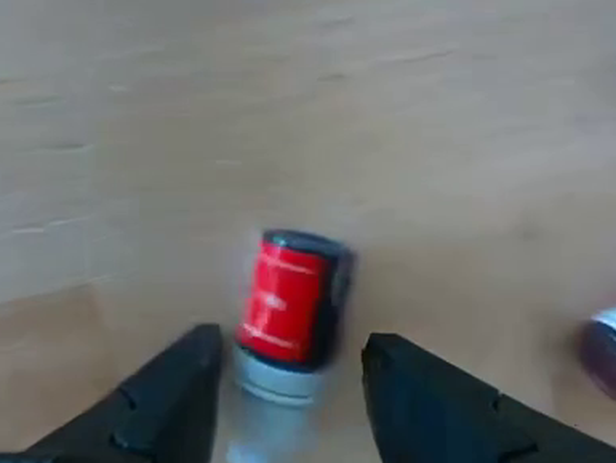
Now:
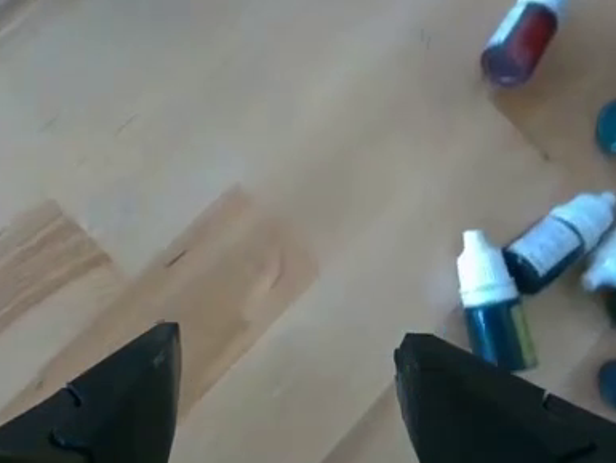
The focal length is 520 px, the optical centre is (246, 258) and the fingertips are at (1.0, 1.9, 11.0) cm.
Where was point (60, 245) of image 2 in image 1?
out of view
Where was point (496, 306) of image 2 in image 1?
out of view
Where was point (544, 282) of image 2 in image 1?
out of view
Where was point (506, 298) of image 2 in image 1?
out of view
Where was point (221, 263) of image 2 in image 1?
[12, 376]
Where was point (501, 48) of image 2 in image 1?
out of view
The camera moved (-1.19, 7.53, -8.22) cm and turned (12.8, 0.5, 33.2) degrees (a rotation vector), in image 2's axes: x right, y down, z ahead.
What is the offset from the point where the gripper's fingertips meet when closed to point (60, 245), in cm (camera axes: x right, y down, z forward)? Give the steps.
In image 1: out of view, so can't triangulate
Depth: about 17.2 cm
Right of the camera = (x - centre x) * depth / focal length = (60 - 246) * 17.2 / 520 = -6.2 cm
Down from the camera = (y - centre y) * depth / focal length = (245 - 258) * 17.2 / 520 = -0.4 cm
Offset = (right, down, depth) - fingertips = (-6.2, -0.4, 17.2) - (1.0, 1.9, 11.0) = (-7.2, -2.3, 6.2) cm
Is that point where the fingertips would close? no
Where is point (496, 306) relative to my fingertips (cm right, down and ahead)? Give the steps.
In image 1: out of view, so can't triangulate
Depth: about 16.8 cm
Right of the camera = (x - centre x) * depth / focal length = (496 - 246) * 16.8 / 520 = 8.1 cm
Down from the camera = (y - centre y) * depth / focal length = (306 - 258) * 16.8 / 520 = 1.6 cm
Offset = (right, down, depth) - fingertips = (8.1, 1.6, 16.8) - (1.0, 1.9, 11.0) = (7.1, -0.3, 5.8) cm
Is that point where the fingertips would close? no
